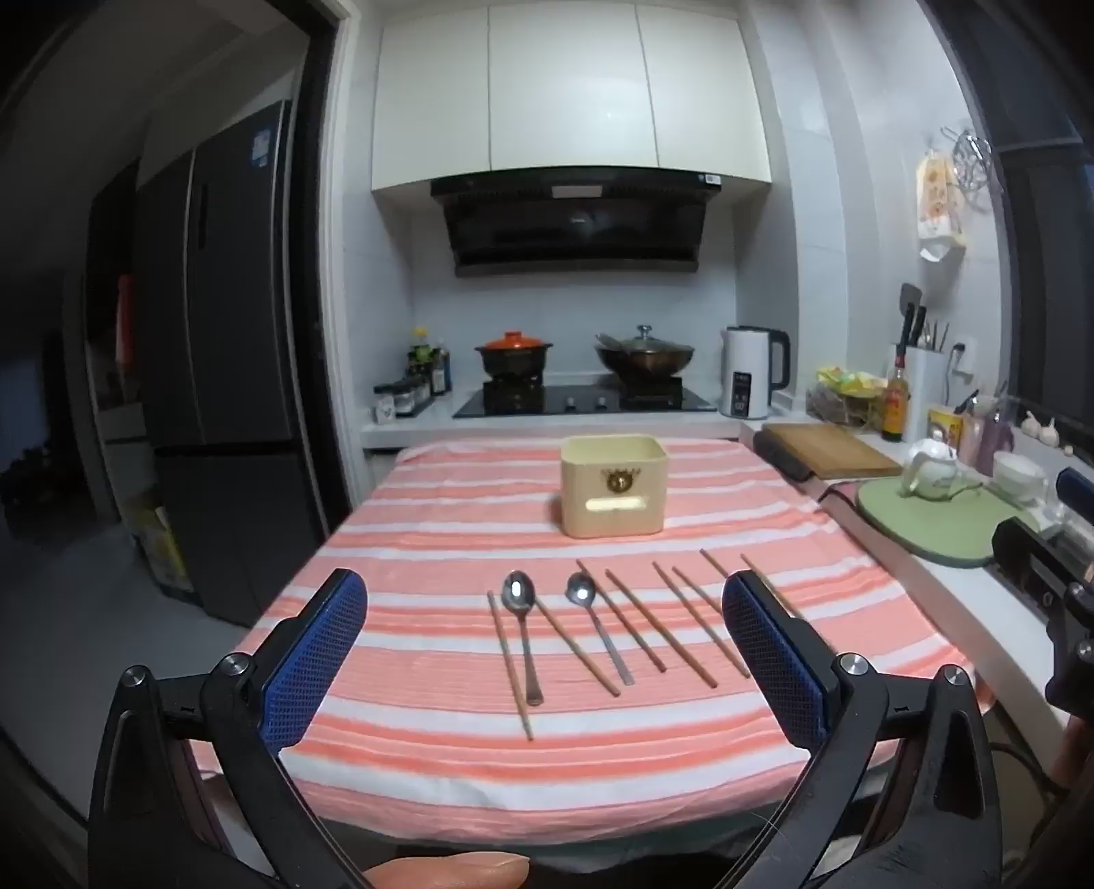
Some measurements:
If the robot picked up the cream utensil box at (613, 476), would it need to carry it left or right to reach the striped cloth at (416, 745)? Answer in JSON. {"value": "left"}
In the robot's view, is the cream utensil box at (613, 476) narrower than 0.09 metres? Answer in JSON. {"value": false}
how far and which way, in camera directions (left/right, up/down, forward/back), is the cream utensil box at (613, 476) from the small spoon at (518, 591)? [meters] Positive means left and down and forward. Answer in JSON. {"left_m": -0.134, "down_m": -0.135, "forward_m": 0.114}
Compared to the striped cloth at (416, 745), which way vertically is the cream utensil box at (613, 476) in the image, down or up? Answer in JSON. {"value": "up"}
The cream utensil box at (613, 476) stays put while the striped cloth at (416, 745) is moved to it. Is that move closer to the camera or farther from the camera? Answer in JSON. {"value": "farther"}
